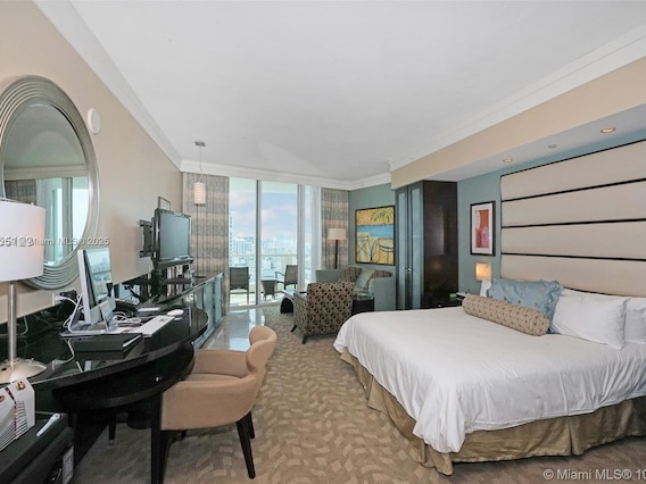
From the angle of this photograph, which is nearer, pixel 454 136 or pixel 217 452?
pixel 217 452

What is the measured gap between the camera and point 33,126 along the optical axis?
157 cm

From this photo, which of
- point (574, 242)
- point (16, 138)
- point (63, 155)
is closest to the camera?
point (16, 138)

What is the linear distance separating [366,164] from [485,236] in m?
2.38

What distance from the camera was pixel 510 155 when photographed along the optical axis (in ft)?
10.3

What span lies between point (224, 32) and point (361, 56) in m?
0.96

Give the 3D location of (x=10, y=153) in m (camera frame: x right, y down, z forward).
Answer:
(-1.43, -0.40, 1.41)

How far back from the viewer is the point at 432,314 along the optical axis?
10.5 ft

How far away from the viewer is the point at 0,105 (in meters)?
1.33

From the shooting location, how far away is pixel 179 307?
8.35ft

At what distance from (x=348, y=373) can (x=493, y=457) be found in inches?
62.5

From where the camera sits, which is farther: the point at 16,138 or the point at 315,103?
the point at 315,103

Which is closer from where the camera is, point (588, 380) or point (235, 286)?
point (588, 380)

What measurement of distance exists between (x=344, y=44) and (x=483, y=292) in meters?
3.01

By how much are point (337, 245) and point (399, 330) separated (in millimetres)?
4300

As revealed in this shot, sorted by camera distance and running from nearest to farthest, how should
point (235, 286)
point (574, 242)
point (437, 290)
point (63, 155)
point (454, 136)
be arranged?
point (63, 155) < point (574, 242) < point (454, 136) < point (437, 290) < point (235, 286)

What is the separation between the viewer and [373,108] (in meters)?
3.14

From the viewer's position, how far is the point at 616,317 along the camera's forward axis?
224cm

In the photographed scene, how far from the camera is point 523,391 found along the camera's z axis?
1.84 meters

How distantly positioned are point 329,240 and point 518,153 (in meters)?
4.29

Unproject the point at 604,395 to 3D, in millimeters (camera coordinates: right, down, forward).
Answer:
(1873, 1025, 1986)

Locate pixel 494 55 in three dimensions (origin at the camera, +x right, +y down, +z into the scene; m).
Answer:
(1.27, -1.39, 2.23)

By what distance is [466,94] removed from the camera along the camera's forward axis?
111 inches
